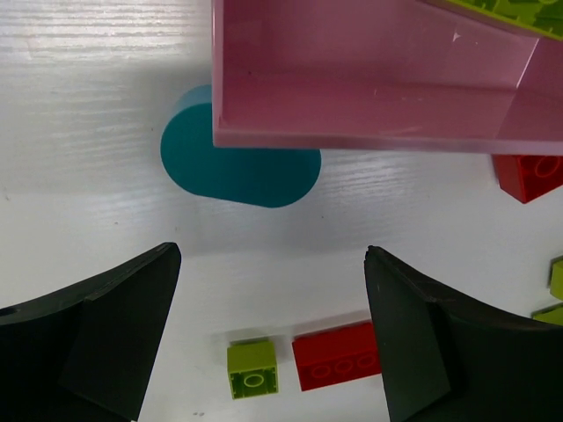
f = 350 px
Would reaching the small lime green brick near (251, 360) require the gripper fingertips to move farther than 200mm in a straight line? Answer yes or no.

no

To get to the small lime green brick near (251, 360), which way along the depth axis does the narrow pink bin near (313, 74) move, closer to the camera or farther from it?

farther

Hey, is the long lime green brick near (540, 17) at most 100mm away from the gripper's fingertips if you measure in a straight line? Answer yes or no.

no

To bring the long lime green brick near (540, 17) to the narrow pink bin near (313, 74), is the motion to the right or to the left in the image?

left

